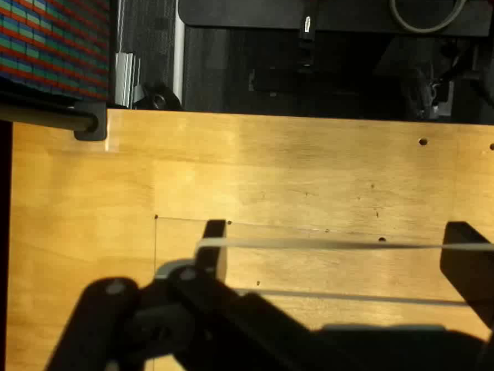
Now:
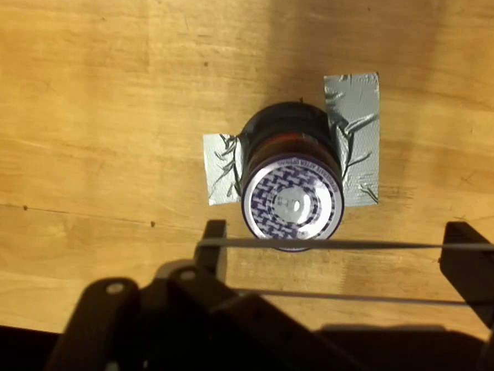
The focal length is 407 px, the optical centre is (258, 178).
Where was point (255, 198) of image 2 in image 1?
out of view
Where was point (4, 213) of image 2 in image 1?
out of view
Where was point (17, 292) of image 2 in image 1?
out of view
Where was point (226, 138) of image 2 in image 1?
out of view
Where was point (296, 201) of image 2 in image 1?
out of view
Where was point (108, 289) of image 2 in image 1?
on the gripper
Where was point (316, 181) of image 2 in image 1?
out of view
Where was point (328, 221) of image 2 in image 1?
out of view
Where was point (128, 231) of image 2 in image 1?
out of view
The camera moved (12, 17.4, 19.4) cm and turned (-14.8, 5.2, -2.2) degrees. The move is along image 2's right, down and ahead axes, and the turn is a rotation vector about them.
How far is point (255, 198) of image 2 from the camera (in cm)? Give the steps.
In image 1: out of view, so can't triangulate
Depth ≈ 25.9 cm
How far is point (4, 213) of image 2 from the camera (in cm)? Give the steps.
In image 1: out of view, so can't triangulate
Depth ≈ 42.3 cm
